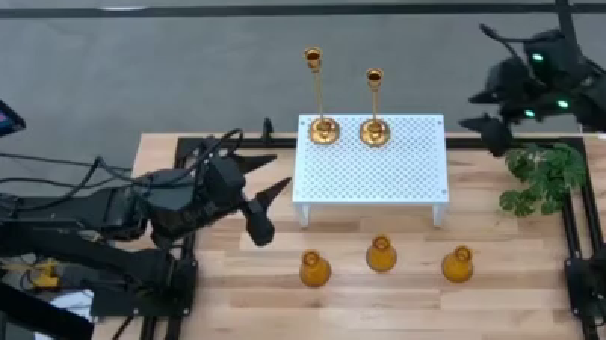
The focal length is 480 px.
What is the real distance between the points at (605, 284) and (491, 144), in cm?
37.3
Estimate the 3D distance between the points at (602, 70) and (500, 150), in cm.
19.2
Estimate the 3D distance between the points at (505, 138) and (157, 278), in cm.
68.2
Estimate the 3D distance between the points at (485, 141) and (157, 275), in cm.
64.7
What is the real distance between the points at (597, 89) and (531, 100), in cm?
11.1
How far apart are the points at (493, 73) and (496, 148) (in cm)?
12.4
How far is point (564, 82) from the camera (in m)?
0.724
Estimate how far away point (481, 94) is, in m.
0.893
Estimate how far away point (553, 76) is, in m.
0.739
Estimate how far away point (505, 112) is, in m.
0.826
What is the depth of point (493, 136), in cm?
79.3
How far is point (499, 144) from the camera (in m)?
0.804
